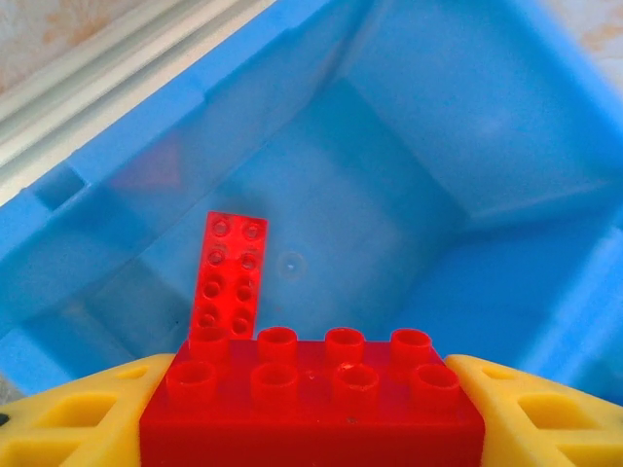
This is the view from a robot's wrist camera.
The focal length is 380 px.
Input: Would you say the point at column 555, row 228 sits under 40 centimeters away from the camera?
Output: Yes.
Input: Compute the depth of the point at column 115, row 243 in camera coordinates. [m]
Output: 0.160 meters.
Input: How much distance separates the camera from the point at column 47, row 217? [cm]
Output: 10.1 centimeters.
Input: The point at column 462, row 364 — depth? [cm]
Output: 8.6 centimeters.
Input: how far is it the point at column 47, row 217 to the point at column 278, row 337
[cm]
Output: 7.0 centimeters.
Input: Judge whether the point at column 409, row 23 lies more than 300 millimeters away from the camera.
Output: No.
